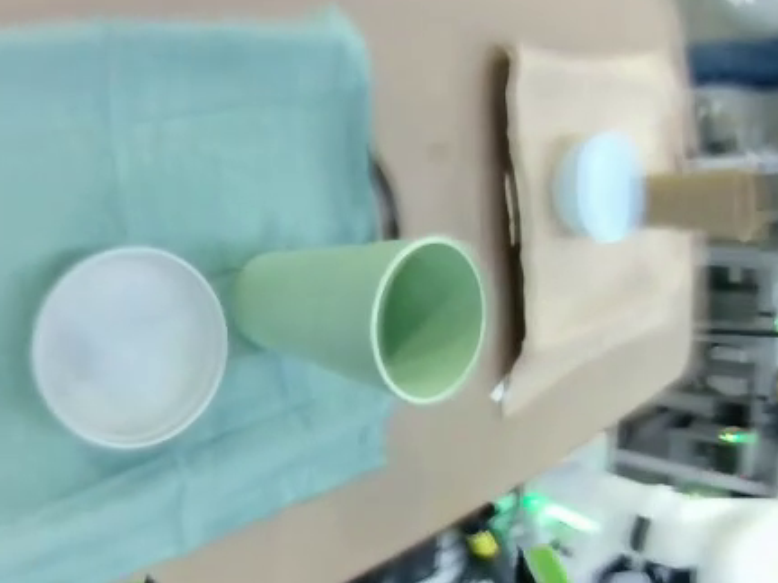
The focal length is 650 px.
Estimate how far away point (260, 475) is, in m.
0.512
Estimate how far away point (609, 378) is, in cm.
85.1
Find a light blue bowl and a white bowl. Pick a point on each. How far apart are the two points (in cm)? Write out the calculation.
Light blue bowl: at (602, 190), depth ≈ 62.9 cm
White bowl: at (129, 352), depth ≈ 39.8 cm
Offset across the image ≈ 45.8 cm
Depth offset = 62.9 - 39.8 = 23.1 cm
Distance = √(offset across the image² + depth offset²) = √(45.8² + 23.1²) = 51.3 cm
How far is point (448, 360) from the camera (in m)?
0.372
